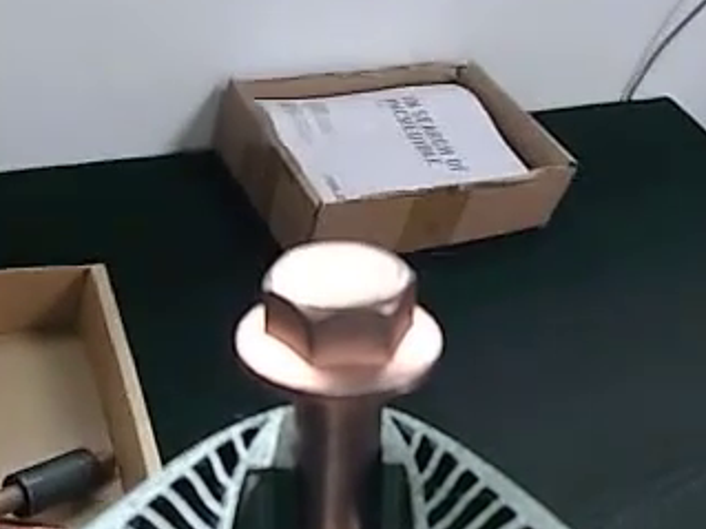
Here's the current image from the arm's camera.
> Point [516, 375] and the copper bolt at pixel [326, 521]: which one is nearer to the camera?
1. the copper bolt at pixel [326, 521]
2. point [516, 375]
1. the copper bolt at pixel [326, 521]
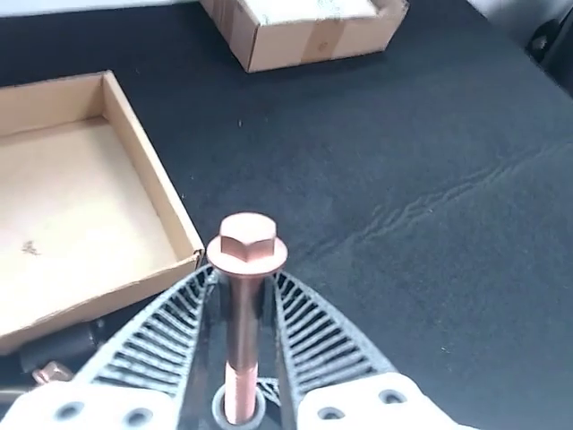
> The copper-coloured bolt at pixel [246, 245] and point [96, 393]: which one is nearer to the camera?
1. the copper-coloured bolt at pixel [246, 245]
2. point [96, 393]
2. point [96, 393]
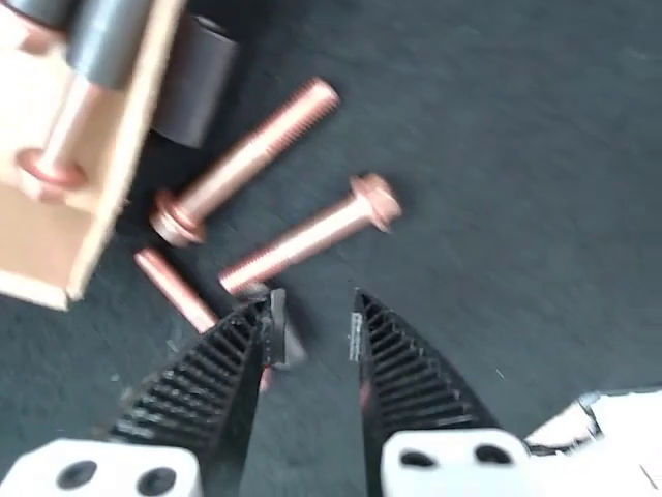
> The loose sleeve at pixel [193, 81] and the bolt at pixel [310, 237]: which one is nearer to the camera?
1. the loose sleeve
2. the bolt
1. the loose sleeve
